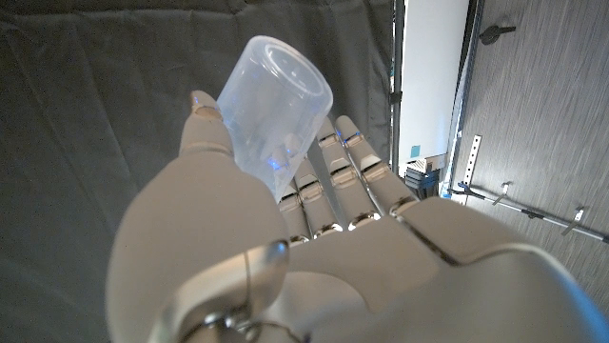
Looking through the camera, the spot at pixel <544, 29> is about 98.9 centimeters away.
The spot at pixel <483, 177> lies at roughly 132.7 centimeters from the camera.
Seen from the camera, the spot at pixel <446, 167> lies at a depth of 156.4 centimeters.
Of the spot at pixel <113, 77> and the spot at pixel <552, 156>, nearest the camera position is the spot at pixel <113, 77>.
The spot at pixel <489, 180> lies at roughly 129.4 centimeters from the camera.
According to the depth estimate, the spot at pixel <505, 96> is 116.4 centimeters from the camera.
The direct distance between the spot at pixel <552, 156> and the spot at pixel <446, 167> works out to 56.1 centimeters.
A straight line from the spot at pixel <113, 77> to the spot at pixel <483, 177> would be 178.2 centimeters long.
